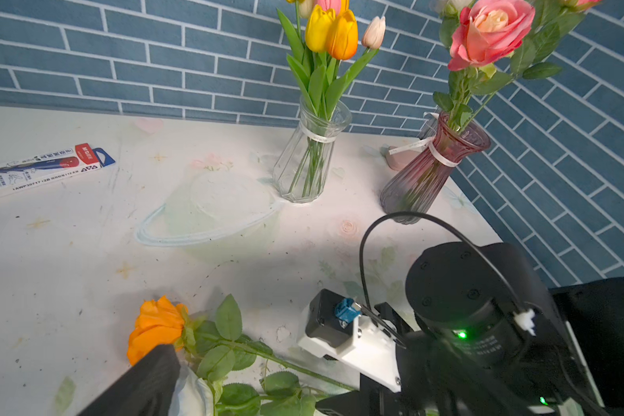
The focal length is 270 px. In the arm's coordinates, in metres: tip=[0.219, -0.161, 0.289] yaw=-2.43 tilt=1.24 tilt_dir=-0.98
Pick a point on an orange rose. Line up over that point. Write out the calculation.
Orange rose: pixel (155, 325)
Going straight down, the gripper lands: below the picture
Gap right in the picture ≈ -0.085 m
Gap up in the picture ≈ 0.070 m
Picture right, in the arm's axes = (cos(yaw), sin(yaw)) = (cos(-2.43), sin(-2.43)) = (-0.757, -0.653)
Picture up, in the arm's axes = (-sin(yaw), cos(yaw)) = (0.653, -0.757)
Move = gap right * picture right + gap up * picture up = -0.085 * (-0.757, -0.653) + 0.070 * (0.653, -0.757) = (0.110, 0.003) m
Goal = tip + move = (0.219, -0.161) + (0.110, 0.003) = (0.329, -0.158) m
Length of the move = sqrt(0.110^2 + 0.003^2) = 0.110 m
Lined up to begin with (within 0.02 m)? 0.110 >= 0.02, so no
